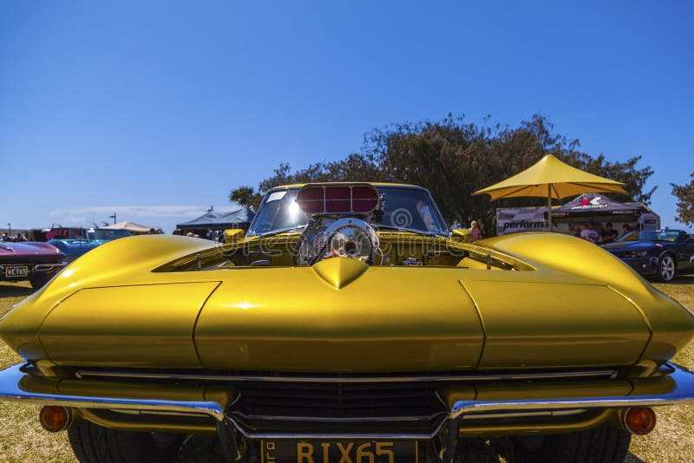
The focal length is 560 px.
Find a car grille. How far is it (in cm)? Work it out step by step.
Position in the image: (338, 408)
Opposite edges: (231, 408), (446, 408)
Span in the image = 446 − 231 = 215 px
Physical span ≈ 50.4 cm
Depth = focal length × physical span / span in the image = 560 × 50.4 / 215 = 131.3 cm
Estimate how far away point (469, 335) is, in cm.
123.4
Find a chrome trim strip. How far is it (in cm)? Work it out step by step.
Position in the image: (356, 378)
Opposite edges: (75, 374), (612, 378)
Span in the image = √((612 − 75)² + (378 − 374)²) = 537 px
Physical span ≈ 127.0 cm
Depth = focal length × physical span / span in the image = 560 × 127.0 / 537 = 132.4 cm
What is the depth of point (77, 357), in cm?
130.2
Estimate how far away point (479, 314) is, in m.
1.262
